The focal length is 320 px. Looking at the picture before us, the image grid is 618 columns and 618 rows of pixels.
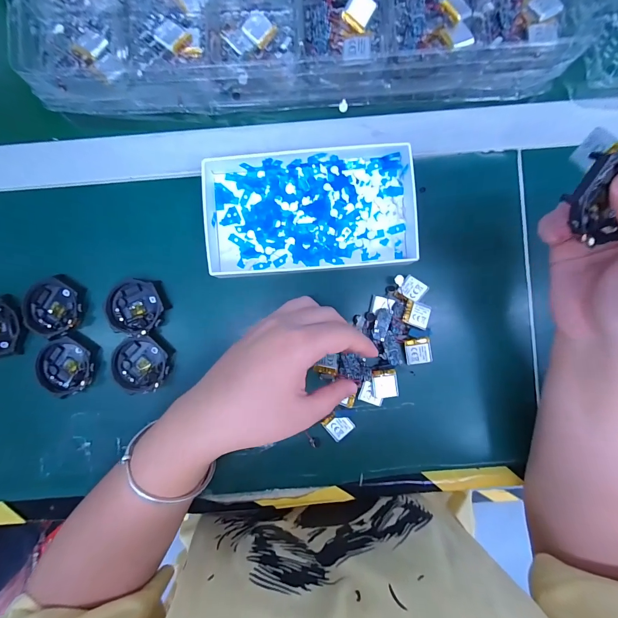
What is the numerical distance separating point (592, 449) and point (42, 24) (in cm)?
51.8

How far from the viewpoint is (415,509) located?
0.855 ft

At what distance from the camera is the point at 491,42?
0.25 metres

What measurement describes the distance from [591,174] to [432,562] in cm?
25.0

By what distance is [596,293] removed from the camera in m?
0.20

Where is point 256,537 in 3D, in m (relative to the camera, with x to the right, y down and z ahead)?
(-0.040, 0.175, 0.245)

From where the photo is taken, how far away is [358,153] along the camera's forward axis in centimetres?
28.0

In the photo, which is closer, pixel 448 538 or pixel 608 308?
pixel 608 308

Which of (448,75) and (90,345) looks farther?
(90,345)

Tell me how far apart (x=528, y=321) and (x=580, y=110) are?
7.51 inches

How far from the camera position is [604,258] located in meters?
0.20

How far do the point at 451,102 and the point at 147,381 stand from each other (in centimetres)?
37.3

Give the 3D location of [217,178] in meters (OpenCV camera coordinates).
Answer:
(-0.083, -0.118, 0.288)

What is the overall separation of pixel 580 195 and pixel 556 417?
159 mm

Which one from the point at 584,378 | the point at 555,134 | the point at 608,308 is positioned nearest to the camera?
the point at 608,308

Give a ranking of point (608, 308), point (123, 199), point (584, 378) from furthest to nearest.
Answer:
point (123, 199)
point (584, 378)
point (608, 308)

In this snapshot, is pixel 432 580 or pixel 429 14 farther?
pixel 429 14

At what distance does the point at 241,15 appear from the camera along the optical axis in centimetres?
25.8

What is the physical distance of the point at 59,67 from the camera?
256 mm

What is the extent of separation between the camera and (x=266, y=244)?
28.8 centimetres

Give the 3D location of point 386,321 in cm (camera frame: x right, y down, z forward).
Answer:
(6.7, 1.1, 27.7)

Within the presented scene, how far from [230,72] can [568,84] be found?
29.5 centimetres

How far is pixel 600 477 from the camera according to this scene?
21.9cm
